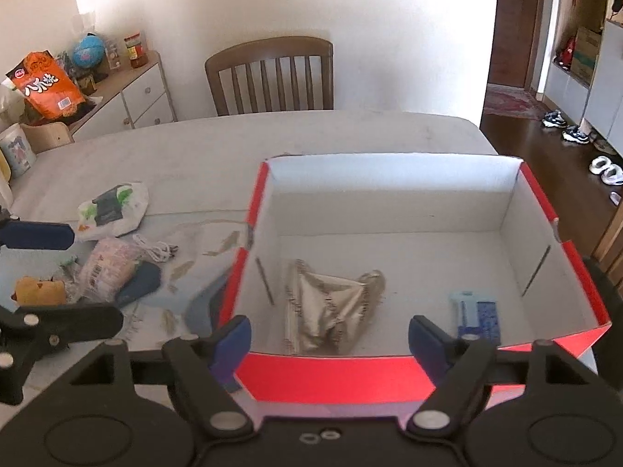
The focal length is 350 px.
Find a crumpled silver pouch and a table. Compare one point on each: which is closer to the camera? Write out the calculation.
Crumpled silver pouch: pixel (334, 300), depth ≈ 29.2 cm
Table: pixel (339, 134), depth ≈ 57.1 cm
Depths: 29.2 < 57.1
Closer to the camera: crumpled silver pouch
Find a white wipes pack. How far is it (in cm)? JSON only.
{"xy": [112, 208], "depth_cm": 41.8}
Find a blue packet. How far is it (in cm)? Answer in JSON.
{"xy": [478, 312], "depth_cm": 30.4}
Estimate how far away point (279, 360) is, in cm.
19.7
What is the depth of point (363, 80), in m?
1.18
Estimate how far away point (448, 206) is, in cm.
37.1
